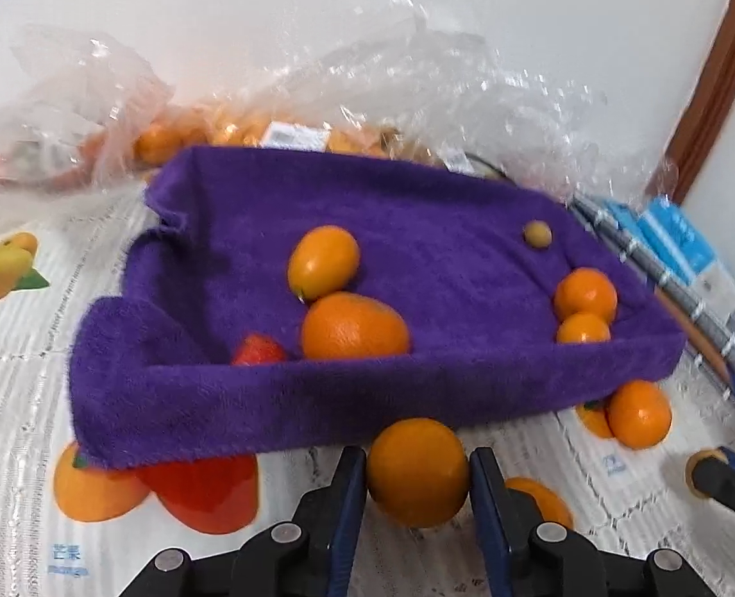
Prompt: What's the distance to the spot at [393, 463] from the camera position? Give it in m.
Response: 0.10 m

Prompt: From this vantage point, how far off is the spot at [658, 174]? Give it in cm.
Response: 53 cm

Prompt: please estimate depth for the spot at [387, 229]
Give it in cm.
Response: 28 cm

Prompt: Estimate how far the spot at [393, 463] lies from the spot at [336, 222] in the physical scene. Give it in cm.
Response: 19 cm

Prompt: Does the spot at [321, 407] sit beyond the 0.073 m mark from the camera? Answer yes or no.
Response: yes

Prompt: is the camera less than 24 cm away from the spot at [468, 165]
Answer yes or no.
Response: no

